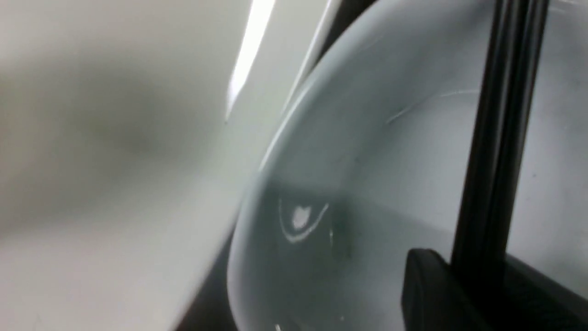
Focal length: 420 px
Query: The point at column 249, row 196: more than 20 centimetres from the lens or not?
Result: No
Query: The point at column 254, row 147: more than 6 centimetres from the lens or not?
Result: Yes
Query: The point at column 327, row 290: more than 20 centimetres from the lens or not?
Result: No
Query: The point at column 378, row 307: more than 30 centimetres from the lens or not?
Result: No
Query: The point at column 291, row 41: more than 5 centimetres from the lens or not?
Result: Yes
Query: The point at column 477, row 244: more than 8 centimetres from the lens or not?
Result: Yes
